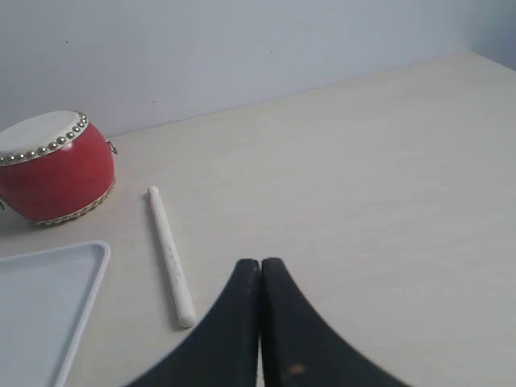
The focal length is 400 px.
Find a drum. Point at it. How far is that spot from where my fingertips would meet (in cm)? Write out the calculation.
Where the fingertips would meet: pixel (262, 289), depth ≈ 12.0 cm
Drum: pixel (56, 157), depth ≈ 43.4 cm
Forward = object depth - fingertip depth = 43.4 - 12.0 = 31.4 cm
Right of the fingertips ≈ -21.9 cm
Down from the fingertips ≈ -5.5 cm
Straight-line distance = √(forward² + right² + down²) = √(31.4² + (-21.9)² + (-5.5)²) = 38.7 cm
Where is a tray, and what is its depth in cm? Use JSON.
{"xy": [49, 288], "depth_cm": 39.0}
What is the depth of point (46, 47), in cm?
57.1
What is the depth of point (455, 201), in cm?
37.1
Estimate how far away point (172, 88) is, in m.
0.63
